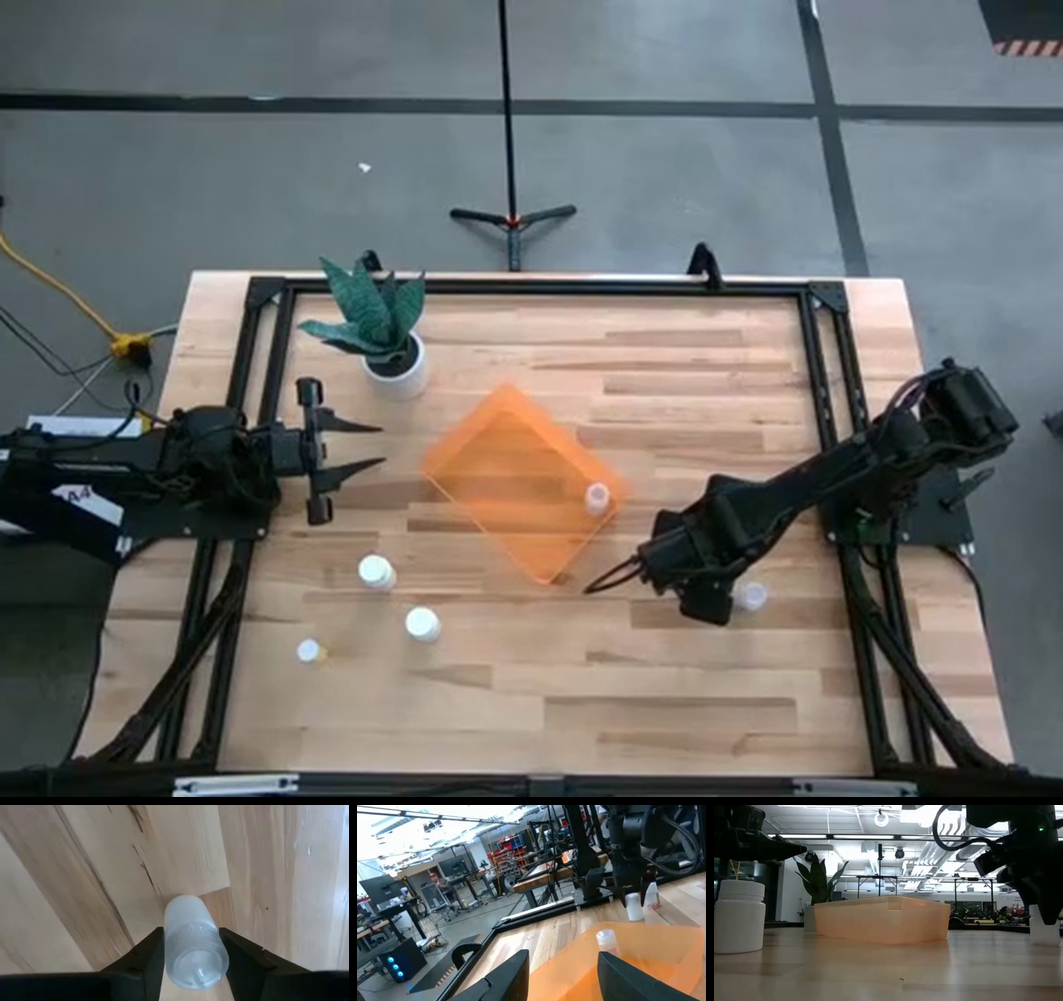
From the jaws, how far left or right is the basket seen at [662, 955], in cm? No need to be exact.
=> Close to 18 cm right.
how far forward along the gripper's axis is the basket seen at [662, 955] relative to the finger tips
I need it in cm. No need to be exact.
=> 23 cm forward.
